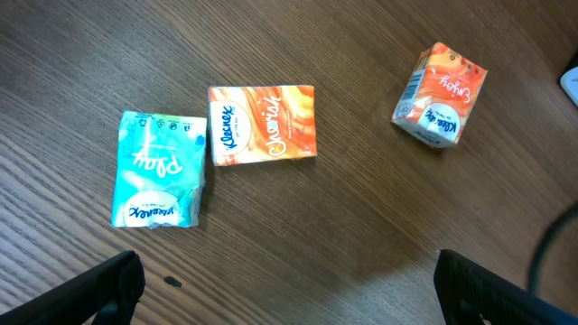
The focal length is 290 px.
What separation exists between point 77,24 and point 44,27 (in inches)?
0.73

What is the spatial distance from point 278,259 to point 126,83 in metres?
0.170

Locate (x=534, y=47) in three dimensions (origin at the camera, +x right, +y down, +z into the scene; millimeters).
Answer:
(255, -121, 303)

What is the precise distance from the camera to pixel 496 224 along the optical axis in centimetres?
29.2

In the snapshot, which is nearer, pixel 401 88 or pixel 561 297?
pixel 401 88

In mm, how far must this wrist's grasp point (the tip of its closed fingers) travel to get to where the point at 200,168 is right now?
109

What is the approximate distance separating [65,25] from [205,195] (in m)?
0.145

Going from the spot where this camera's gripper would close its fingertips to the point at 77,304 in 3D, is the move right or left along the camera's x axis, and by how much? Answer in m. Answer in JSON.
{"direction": "left", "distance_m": 0.048}

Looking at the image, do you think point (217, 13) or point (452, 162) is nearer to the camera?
point (217, 13)

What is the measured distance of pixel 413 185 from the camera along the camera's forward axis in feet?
0.868

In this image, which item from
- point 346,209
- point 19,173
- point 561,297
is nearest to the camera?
point 19,173

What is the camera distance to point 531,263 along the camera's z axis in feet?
1.002

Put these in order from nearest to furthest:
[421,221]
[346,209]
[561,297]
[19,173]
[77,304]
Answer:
[77,304]
[19,173]
[346,209]
[421,221]
[561,297]

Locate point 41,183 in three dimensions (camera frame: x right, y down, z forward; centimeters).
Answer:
(-16.1, 1.3, 18.8)

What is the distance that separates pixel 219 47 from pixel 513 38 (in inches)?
11.56

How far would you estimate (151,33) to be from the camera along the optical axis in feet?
0.671

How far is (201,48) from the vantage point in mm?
214

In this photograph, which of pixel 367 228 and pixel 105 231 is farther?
pixel 367 228

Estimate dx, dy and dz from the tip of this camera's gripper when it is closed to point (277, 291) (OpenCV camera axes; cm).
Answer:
(-0.8, 6.8, 13.6)

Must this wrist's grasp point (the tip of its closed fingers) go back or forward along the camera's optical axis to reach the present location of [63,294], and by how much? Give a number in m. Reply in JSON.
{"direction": "back", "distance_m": 0.030}

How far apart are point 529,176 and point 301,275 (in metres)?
0.263

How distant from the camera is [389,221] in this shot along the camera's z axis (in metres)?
0.258

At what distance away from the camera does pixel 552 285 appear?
0.314 meters

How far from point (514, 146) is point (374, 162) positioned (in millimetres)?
164

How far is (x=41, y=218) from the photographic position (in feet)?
0.617

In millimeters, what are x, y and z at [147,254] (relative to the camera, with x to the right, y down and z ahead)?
(-100, 64, 206)

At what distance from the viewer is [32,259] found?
187 mm
